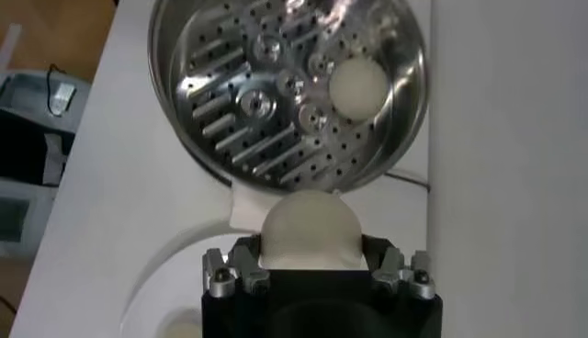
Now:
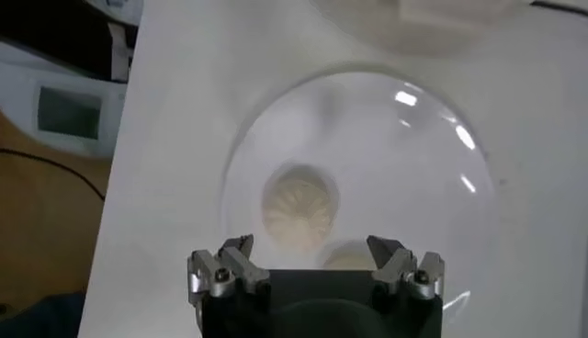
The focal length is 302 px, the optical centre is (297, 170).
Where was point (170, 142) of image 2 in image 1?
[75, 294]
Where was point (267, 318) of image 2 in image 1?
on the gripper
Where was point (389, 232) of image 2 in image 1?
out of view
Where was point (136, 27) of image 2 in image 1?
[73, 134]
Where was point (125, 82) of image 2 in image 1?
[56, 185]
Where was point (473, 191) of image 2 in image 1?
hidden
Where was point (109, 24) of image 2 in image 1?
[46, 134]
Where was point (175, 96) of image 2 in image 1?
[83, 252]
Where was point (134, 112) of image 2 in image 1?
[43, 269]
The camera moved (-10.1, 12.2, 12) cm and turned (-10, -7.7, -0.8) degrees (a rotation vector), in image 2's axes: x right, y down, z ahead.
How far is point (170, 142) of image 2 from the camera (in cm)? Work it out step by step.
Same point in image 1: (75, 294)
Lens distortion: small
Without the rotation = (75, 294) rotated by (10, 7.7, 0.8) degrees = (140, 226)
Disparity in y = 226 - 142 = 84 px
Pixels from centre = 226 - 170 = 56 px
Depth = (focal length * move down - pixels from centre * move ahead) / disparity = (302 * 12.2 - 56 * 12) / 84 = (3684.4 - 672) / 84 = 3012.4 / 84 = 35.9 cm
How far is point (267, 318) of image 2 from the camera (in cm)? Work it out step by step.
Same point in image 1: it moves with the camera, so can't triangulate
Estimated depth ~ 12.8 cm
